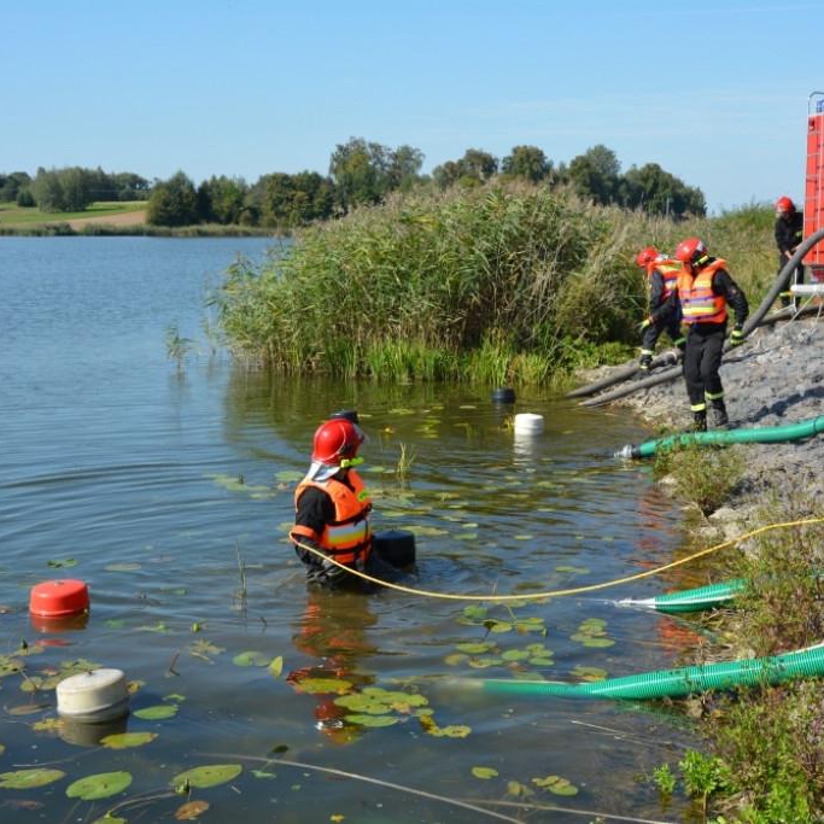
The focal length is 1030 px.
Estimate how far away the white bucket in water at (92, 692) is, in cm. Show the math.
Edge pixels: (55, 695), (129, 695)
Actual size: about 39.5 cm
Size in pixels = 129 - 55 = 74 px
Distance = focal length * actual size / size in pixels = 1030 * 39.5 / 74 = 549.8 cm
